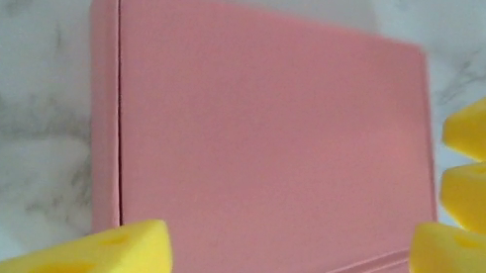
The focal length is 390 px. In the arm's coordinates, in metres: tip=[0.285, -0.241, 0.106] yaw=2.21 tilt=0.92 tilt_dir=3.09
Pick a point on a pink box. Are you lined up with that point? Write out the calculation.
Pink box: at (266, 132)
Spot straight below the gripper: (183, 218)
Gap right in the picture ~ 0.036 m
Gap up in the picture ~ 0.035 m
Picture right, in the arm's axes = (cos(yaw), sin(yaw)) = (cos(2.21), sin(2.21)) = (-0.597, 0.803)
Picture up, in the arm's axes = (-sin(yaw), cos(yaw)) = (-0.803, -0.597)
Move = gap right * picture right + gap up * picture up = 0.036 * (-0.597, 0.803) + 0.035 * (-0.803, -0.597) = (-0.050, 0.008) m
Target = tip + move = (0.285, -0.241) + (-0.050, 0.008) = (0.235, -0.233) m
Distance to move = sqrt((-0.050)**2 + 0.008**2) = 0.051 m
Lined up (within 0.02 m)? 0.051 >= 0.02, so no
